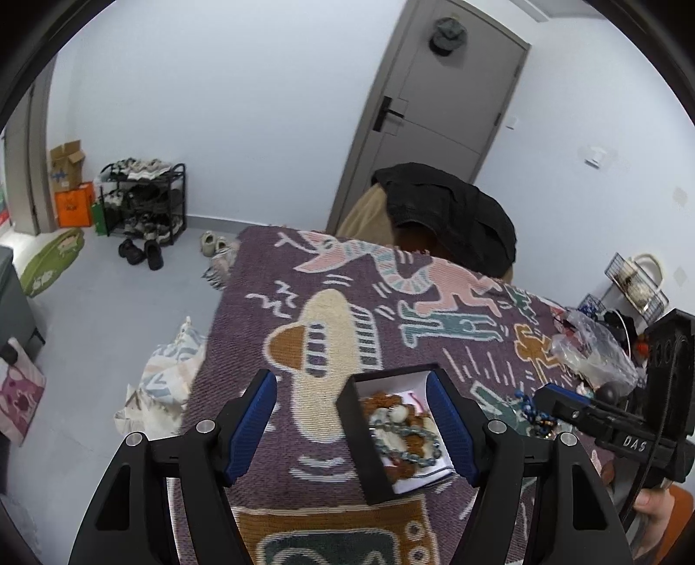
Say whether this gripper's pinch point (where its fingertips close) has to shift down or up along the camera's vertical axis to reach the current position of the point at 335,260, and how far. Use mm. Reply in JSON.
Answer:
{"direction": "up", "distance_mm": 105}

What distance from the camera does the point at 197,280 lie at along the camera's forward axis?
1298mm

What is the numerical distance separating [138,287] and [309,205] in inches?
46.02

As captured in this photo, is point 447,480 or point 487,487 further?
point 447,480

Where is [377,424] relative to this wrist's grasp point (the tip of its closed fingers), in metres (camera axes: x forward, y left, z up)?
(0.109, -0.027, -0.083)

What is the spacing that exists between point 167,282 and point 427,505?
1.502 meters

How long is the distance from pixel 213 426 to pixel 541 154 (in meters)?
1.656

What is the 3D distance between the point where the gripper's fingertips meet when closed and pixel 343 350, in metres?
0.192

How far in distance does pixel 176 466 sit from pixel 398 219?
639 millimetres

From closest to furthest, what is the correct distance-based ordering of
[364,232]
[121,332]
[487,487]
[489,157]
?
[487,487] < [364,232] < [121,332] < [489,157]

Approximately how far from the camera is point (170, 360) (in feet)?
1.489

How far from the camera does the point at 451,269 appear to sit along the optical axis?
1.717ft

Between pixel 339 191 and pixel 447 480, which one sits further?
pixel 339 191

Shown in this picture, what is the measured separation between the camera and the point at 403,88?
1156mm

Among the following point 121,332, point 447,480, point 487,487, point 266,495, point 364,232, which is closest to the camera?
point 487,487

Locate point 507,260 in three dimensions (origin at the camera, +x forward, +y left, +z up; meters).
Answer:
(0.688, -0.466, 0.124)

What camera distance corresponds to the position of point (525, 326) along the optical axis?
0.506 m

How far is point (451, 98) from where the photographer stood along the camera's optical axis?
1.194 m

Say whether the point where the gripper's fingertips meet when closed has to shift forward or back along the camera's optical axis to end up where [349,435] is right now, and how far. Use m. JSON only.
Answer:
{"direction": "forward", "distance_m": 0.098}

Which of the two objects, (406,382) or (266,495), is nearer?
(266,495)

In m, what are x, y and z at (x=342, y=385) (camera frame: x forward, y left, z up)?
(0.283, 0.009, -0.091)

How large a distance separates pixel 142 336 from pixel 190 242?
781 millimetres

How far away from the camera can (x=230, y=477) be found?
0.060m

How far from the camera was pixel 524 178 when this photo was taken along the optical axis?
1.146 meters

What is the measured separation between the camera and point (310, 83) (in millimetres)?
1113

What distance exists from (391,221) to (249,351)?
49.4 cm

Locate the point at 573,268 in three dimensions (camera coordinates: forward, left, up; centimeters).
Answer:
(85.5, -97.2, 14.6)
